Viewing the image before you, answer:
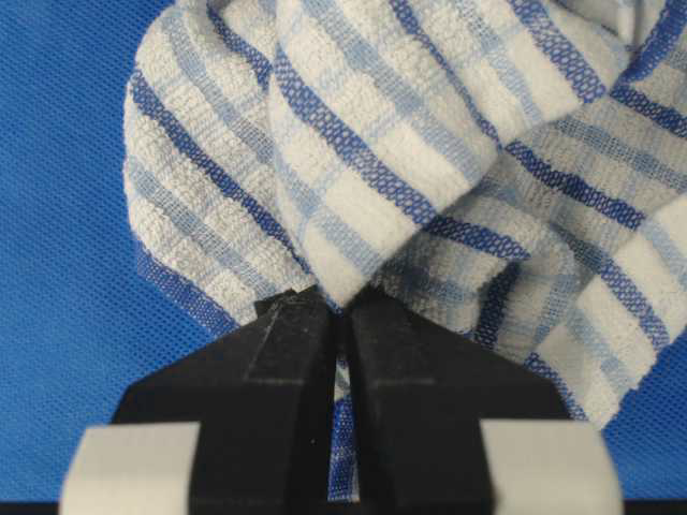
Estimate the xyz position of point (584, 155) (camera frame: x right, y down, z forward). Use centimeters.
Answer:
(5.7, -2.6, 16.3)

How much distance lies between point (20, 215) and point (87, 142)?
0.027 m

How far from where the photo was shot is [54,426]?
0.618 ft

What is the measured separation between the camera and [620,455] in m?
0.177

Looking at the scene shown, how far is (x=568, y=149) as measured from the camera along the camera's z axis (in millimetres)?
162

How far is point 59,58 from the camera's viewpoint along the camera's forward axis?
0.184 m

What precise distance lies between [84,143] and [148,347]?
0.186ft

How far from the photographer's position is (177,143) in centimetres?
16.3

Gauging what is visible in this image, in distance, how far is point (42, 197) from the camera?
0.187 metres

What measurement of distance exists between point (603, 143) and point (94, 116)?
128 mm

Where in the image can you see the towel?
(408, 140)

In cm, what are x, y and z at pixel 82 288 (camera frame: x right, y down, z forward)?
(-6.9, 0.6, 18.7)

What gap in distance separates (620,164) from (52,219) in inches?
5.72

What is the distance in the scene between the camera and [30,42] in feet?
0.605

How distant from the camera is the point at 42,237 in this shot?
0.188 m
